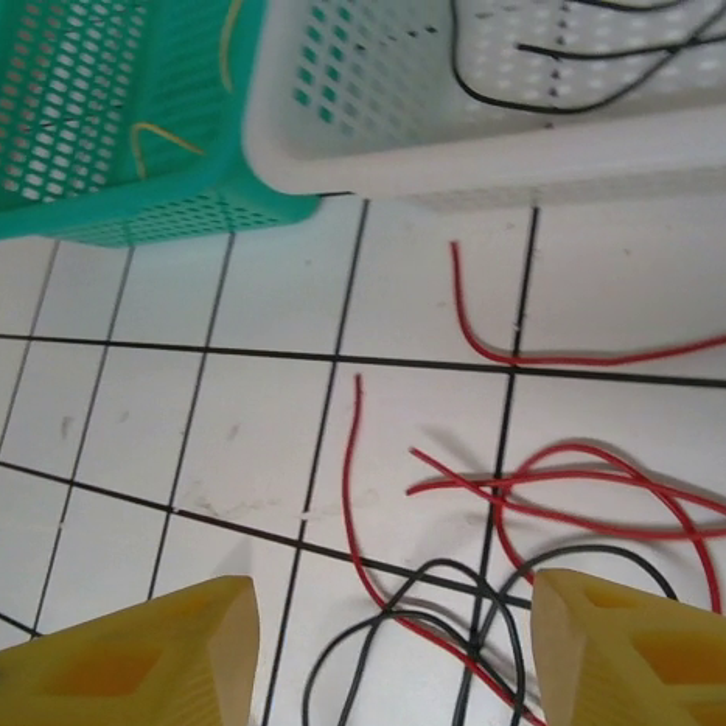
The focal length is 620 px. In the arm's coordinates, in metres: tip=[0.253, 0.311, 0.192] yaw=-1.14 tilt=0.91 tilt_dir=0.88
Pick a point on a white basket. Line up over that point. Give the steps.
White basket: at (358, 109)
Spot straight below the gripper: (615, 590)
Gap right in the image ≈ -0.075 m
Gap up in the image ≈ 0.217 m
Image right, in the arm's axes = (cos(yaw), sin(yaw)) = (cos(-1.14), sin(-1.14)) = (0.418, -0.909)
Image up, in the arm's axes = (-sin(yaw), cos(yaw)) = (0.909, 0.418)
Move = gap right × image right + gap up × image up = -0.075 × (0.418, -0.909) + 0.217 × (0.909, 0.418) = (0.166, 0.159) m
Goal = tip + move = (0.253, 0.311) + (0.166, 0.159) = (0.419, 0.470) m
Distance to move = √(0.166² + 0.159²) = 0.230 m
Lined up before the move (within 0.02 m)? 0.230 ≥ 0.02, so no
